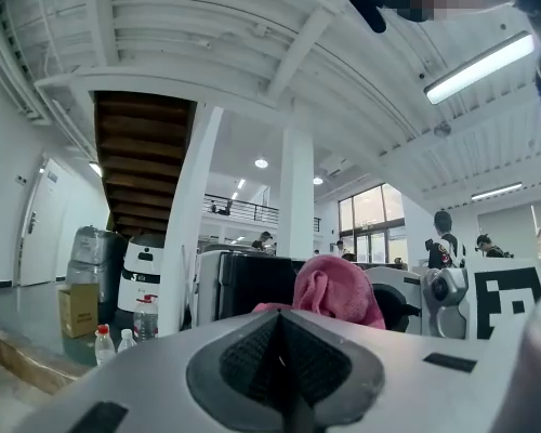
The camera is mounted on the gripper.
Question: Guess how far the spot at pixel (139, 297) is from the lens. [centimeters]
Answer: Somewhere near 134 cm.

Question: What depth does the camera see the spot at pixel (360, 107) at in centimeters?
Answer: The camera is 159 cm from the spot at pixel (360, 107).

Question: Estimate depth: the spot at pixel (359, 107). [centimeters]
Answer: Roughly 159 cm.

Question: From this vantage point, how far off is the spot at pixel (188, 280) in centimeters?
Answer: Roughly 129 cm.

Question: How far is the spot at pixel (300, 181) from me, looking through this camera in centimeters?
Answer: Maybe 138 cm.

